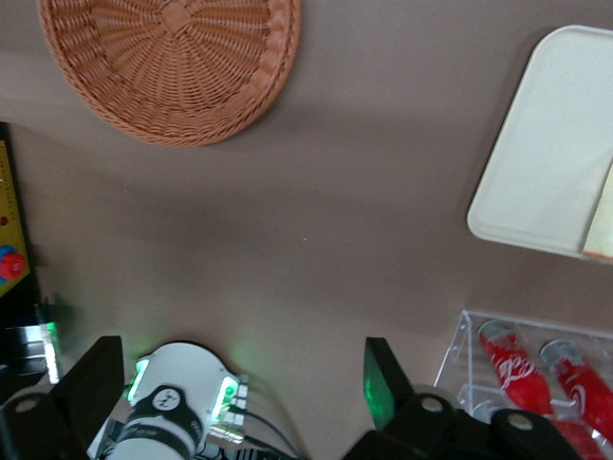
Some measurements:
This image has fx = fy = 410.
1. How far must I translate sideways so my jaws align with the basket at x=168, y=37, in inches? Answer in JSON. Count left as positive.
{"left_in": 4.6}
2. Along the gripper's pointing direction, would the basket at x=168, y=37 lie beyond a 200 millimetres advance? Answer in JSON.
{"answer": true}
